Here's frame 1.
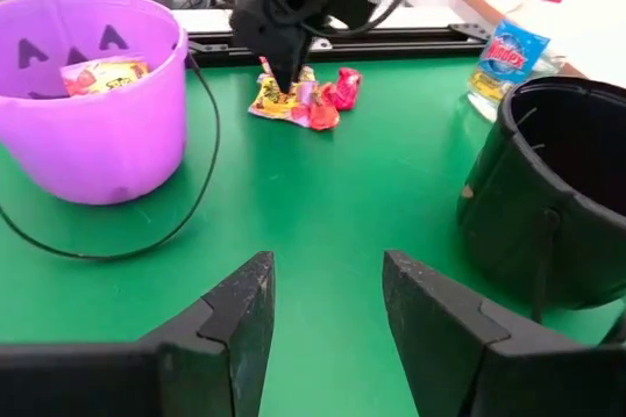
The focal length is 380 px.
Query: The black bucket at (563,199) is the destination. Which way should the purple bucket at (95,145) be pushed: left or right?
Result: right
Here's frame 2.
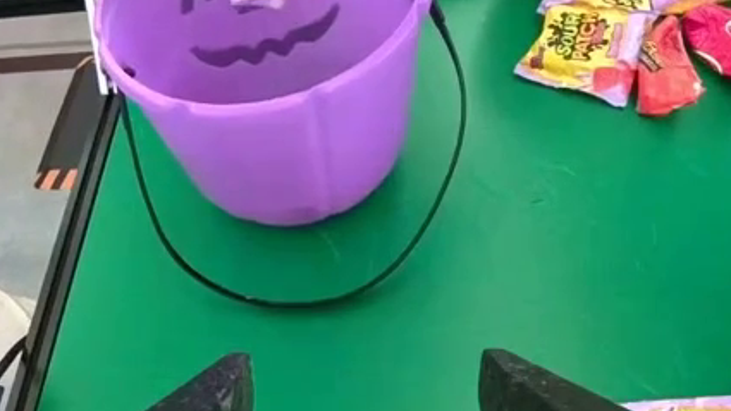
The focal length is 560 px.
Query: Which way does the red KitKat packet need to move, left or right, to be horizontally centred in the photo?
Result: left
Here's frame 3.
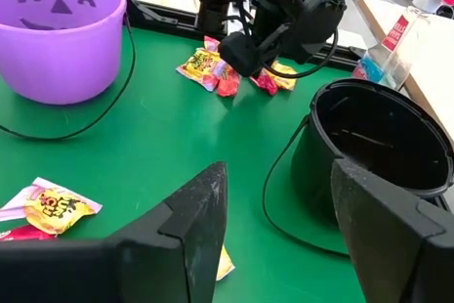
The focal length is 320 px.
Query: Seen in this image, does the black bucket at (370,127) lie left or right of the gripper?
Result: right
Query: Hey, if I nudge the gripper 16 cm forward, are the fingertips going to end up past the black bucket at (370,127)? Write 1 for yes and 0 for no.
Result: 0
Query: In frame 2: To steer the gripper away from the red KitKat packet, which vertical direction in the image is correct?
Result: down
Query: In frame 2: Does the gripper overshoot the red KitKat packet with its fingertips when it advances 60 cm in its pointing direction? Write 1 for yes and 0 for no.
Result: 1
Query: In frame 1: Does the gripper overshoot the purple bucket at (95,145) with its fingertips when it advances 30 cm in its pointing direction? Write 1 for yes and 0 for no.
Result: 1
